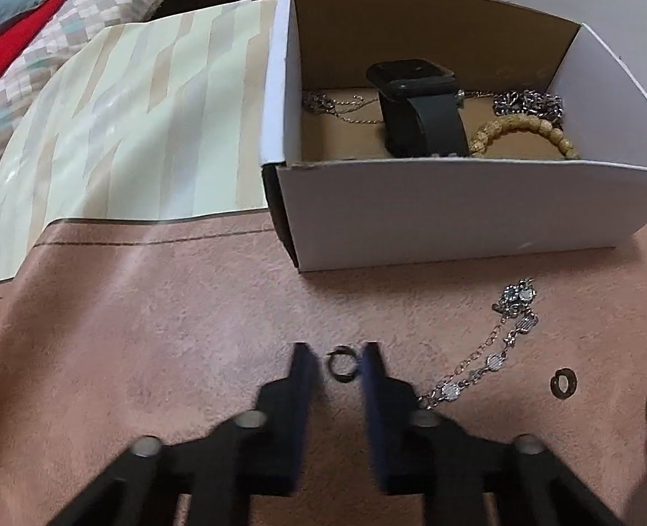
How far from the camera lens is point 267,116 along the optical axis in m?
0.09

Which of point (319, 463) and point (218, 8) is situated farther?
point (218, 8)

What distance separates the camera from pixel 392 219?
0.345ft

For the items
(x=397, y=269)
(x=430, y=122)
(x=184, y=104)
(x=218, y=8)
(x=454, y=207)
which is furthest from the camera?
(x=218, y=8)

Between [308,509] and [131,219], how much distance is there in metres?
0.15

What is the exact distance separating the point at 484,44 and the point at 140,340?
0.768 feet

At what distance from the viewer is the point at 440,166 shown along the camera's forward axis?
0.262 ft

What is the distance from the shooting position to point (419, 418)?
0.259ft

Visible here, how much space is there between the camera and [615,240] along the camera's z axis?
135 mm

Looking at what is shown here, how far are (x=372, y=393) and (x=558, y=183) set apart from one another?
8.6 cm

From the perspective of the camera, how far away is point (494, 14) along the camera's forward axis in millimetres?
134

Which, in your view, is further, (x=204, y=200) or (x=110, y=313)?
(x=204, y=200)

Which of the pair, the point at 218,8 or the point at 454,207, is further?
the point at 218,8

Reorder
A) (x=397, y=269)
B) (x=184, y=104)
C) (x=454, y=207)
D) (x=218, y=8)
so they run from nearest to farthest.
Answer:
(x=454, y=207)
(x=397, y=269)
(x=184, y=104)
(x=218, y=8)

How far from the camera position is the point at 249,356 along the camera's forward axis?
130 mm

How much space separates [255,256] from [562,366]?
0.479 ft

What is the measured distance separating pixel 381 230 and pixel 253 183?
7.8cm

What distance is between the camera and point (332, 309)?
0.14m

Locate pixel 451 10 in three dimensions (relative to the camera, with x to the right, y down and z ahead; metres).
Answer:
(0.066, -0.132, 0.135)

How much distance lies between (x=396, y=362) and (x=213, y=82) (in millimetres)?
175

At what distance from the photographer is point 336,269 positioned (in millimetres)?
142

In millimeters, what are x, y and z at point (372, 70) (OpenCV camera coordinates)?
(22, -87, 138)

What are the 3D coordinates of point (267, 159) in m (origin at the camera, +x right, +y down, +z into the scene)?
(-0.013, -0.025, 0.080)
